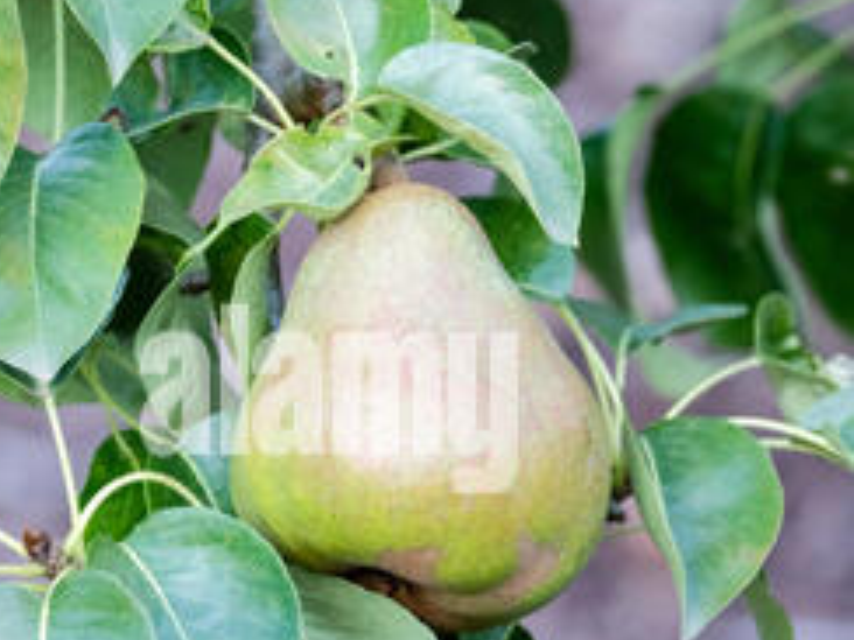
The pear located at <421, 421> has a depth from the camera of 782 millimeters.
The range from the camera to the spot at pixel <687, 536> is 848 millimeters.
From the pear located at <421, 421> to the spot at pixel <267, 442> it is 39 millimeters.
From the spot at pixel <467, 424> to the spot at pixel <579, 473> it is 35 millimeters.
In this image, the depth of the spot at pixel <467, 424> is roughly 784 millimeters.
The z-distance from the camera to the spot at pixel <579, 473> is 806 millimeters.
